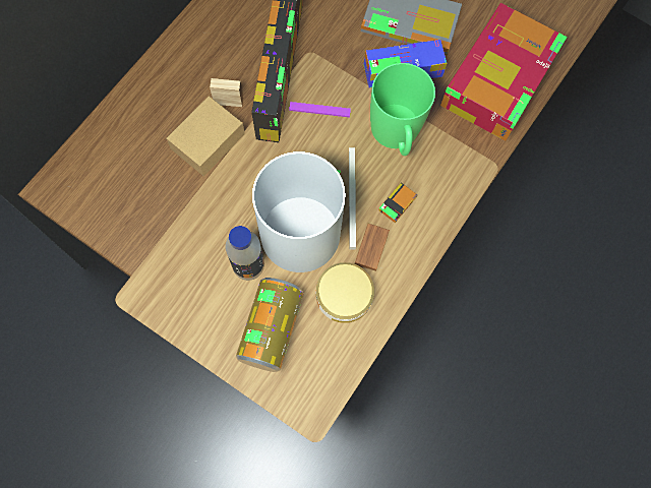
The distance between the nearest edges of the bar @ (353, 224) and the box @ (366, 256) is 0.2 inches.
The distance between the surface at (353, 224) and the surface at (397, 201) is 3.0 inches.
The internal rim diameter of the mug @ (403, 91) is 3.5 inches.
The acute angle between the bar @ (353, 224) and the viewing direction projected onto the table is 4 deg.
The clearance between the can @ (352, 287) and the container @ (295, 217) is 0.5 inches.
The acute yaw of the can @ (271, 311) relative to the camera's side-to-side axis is 74 deg.
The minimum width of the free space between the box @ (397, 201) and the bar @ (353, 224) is 1.4 inches.
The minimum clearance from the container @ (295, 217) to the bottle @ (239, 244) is 0.3 inches.
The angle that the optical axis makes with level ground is 73 deg.
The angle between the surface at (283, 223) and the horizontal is 0 deg.
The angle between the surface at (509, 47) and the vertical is 90 deg.
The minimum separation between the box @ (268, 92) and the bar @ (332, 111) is 0.3 inches.
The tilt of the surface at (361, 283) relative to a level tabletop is 0 deg.
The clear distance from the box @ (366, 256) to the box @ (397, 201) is 0.7 inches.
